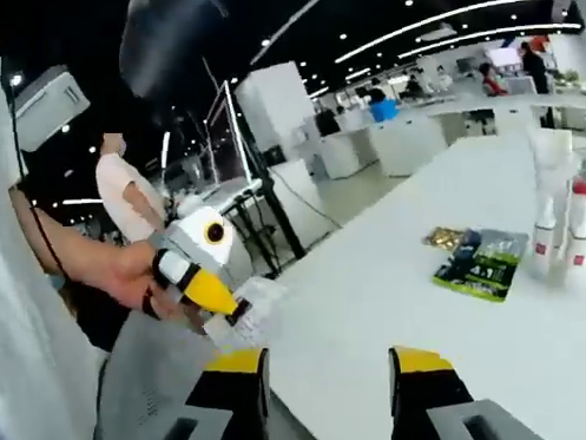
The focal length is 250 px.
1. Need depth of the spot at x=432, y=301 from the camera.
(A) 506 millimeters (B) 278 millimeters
B
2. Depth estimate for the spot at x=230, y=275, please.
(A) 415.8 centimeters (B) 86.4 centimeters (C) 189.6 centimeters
C
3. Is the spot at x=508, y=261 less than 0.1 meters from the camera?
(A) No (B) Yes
A
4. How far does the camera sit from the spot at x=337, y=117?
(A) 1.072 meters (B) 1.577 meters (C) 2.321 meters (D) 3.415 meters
D
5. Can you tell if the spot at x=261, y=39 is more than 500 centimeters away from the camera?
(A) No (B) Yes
A
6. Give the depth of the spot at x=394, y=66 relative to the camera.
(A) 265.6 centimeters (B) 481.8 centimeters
B
